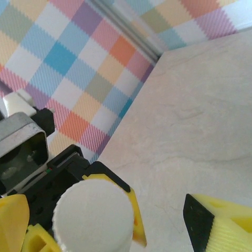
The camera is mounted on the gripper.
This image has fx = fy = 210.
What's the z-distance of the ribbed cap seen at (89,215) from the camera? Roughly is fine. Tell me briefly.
Roughly 102mm from the viewpoint.
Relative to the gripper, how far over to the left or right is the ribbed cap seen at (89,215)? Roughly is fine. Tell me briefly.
Maybe 8mm to the left.
